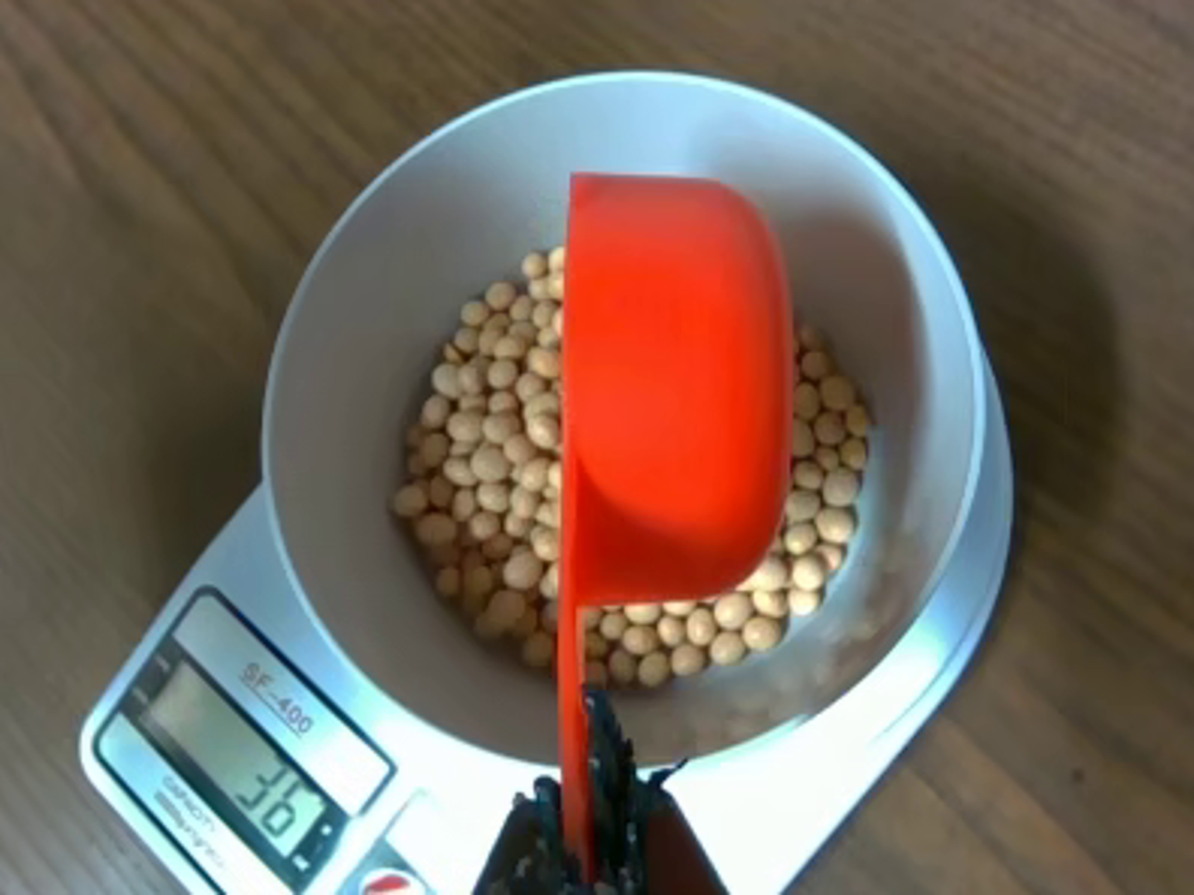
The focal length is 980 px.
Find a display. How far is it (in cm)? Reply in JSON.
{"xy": [245, 763], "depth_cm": 23.3}
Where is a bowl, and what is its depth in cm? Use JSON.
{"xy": [465, 203], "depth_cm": 18.6}
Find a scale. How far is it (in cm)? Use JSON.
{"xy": [318, 809], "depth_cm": 22.8}
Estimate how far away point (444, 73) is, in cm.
27.2
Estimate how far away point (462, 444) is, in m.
0.20
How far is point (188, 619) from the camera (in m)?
0.24
